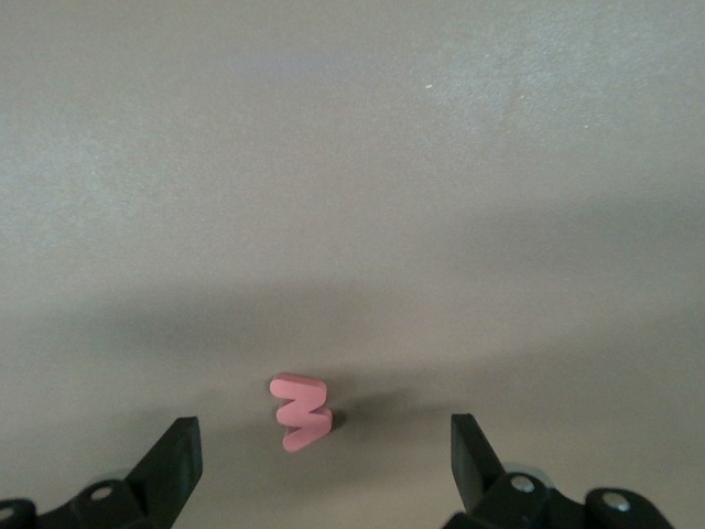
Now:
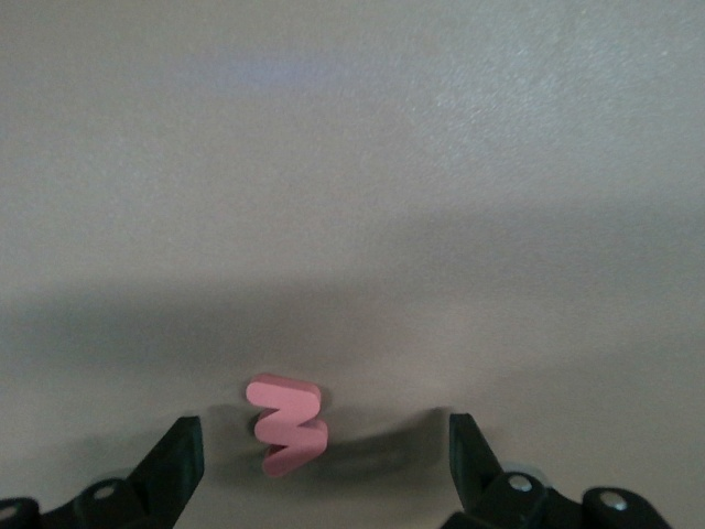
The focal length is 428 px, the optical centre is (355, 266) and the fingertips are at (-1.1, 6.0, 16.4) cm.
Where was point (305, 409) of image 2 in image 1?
[314, 400]
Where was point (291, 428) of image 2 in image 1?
[303, 414]
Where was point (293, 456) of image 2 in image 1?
[307, 435]
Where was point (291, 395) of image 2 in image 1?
[303, 388]
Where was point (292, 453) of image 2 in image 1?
[306, 432]
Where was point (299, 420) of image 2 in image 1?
[309, 408]
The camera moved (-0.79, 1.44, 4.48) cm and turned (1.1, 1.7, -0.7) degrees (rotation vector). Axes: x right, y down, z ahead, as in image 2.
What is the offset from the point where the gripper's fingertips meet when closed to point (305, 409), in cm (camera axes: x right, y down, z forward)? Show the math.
Same point in image 1: (314, 400)
Lens distortion: small
Without the rotation = (314, 400) rotated by (-1.1, -1.7, 0.7) degrees = (299, 409)
Shift in x = 299 - 305 = -6 px, too small to triangulate
Depth ≈ 14.6 cm
Right of the camera = (x - centre x) * depth / focal length = (305 - 355) * 14.6 / 428 = -1.7 cm
Down from the camera = (y - centre y) * depth / focal length = (409 - 266) * 14.6 / 428 = 4.9 cm
From the fingertips = (right, down, depth) - fingertips = (-1.7, 4.9, 14.6) - (-1.1, 6.0, 16.4) = (-0.6, -1.1, -1.8) cm
Between the fingers? maybe
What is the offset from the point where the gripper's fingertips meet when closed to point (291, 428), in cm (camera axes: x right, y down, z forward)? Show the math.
Same point in image 1: (303, 414)
Lens distortion: small
Without the rotation = (303, 414) rotated by (-1.1, -1.7, 0.7) degrees = (288, 423)
Shift in y = 423 - 428 = -5 px, too small to triangulate
Depth ≈ 14.7 cm
Right of the camera = (x - centre x) * depth / focal length = (291 - 355) * 14.7 / 428 = -2.2 cm
Down from the camera = (y - centre y) * depth / focal length = (428 - 266) * 14.7 / 428 = 5.6 cm
From the fingertips = (right, down, depth) - fingertips = (-2.2, 5.6, 14.7) - (-1.1, 6.0, 16.4) = (-1.1, -0.4, -1.7) cm
Between the fingers? yes
